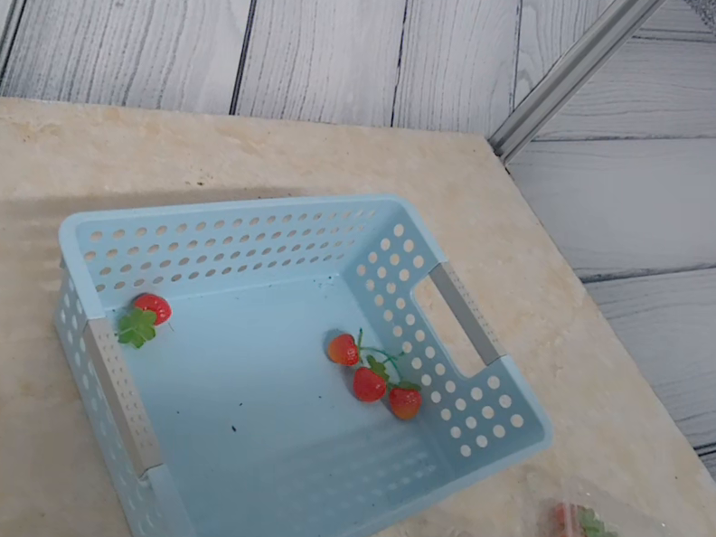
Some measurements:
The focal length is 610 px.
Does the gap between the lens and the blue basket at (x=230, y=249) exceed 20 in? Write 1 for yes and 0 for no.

0

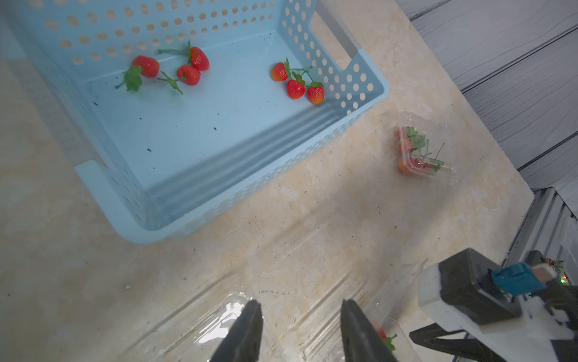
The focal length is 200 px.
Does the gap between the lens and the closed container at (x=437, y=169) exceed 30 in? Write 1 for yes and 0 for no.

0

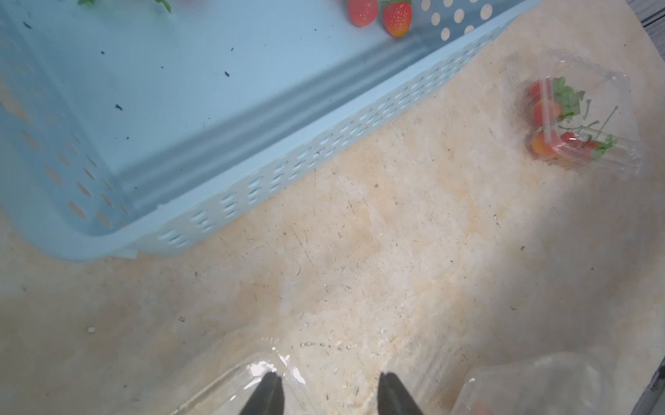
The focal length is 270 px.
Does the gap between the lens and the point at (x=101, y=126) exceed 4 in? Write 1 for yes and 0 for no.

1

